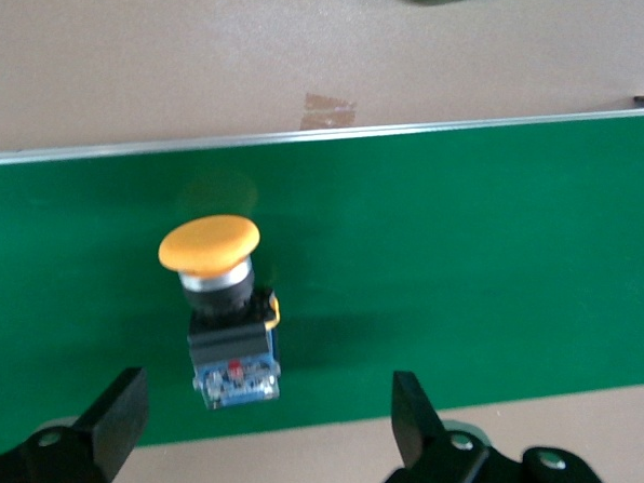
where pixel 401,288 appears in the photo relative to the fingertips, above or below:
above
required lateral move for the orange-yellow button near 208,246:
left
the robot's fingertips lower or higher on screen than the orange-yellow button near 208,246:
lower
